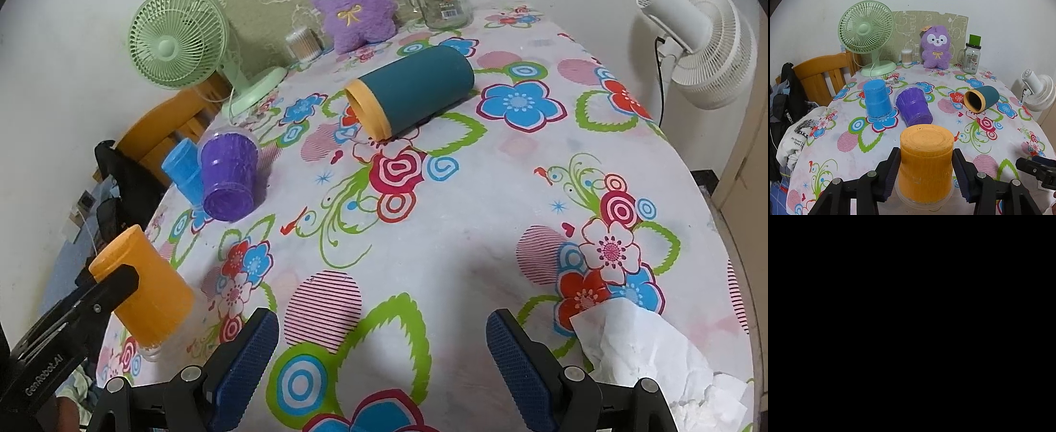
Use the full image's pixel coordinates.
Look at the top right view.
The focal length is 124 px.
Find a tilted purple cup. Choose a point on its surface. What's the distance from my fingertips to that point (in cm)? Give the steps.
Where the fingertips would meet: at (924, 149), depth ≈ 13.1 cm
Tilted purple cup: at (914, 106), depth ≈ 23.9 cm
Forward = object depth − fingertip depth = 23.9 − 13.1 = 10.8 cm
Right of the fingertips ≈ -2.1 cm
Down from the fingertips ≈ -5.6 cm
Distance = √(forward² + right² + down²) = √(10.8² + (-2.1)² + (-5.6)²) = 12.3 cm
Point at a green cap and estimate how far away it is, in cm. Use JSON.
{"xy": [975, 40], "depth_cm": 42.6}
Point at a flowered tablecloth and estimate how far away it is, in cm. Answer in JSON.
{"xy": [853, 148], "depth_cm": 22.0}
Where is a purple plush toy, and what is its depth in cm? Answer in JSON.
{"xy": [936, 48], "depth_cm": 48.5}
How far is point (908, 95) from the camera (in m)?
0.25
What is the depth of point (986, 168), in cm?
19.9
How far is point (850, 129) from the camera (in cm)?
25.7
